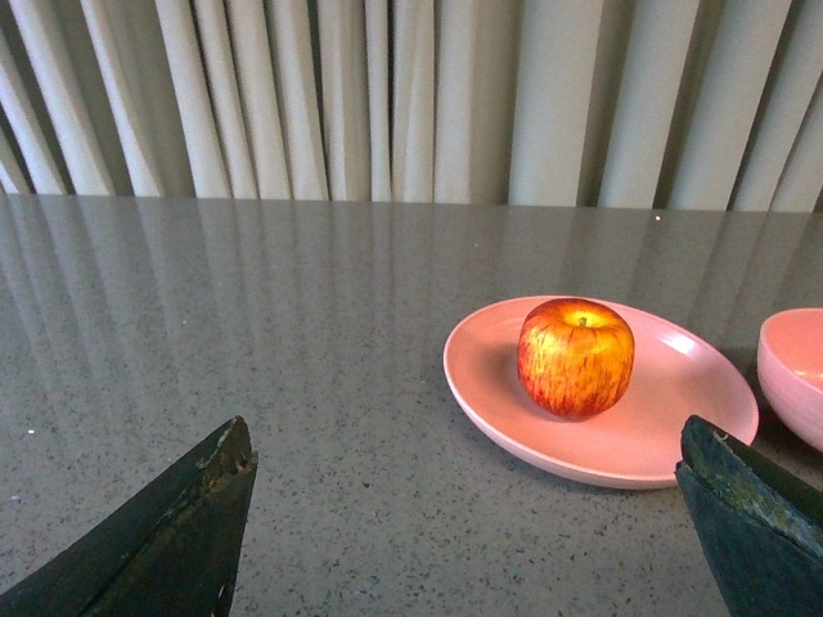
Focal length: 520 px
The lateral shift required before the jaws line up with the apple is 85 millimeters to the right.
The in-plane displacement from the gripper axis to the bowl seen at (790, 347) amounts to 253 millimeters to the right and 125 millimeters down.
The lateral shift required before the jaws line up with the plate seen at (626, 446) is 122 millimeters to the right.
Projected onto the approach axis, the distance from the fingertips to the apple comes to 167 millimeters.
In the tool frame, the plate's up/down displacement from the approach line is 153 millimeters down.
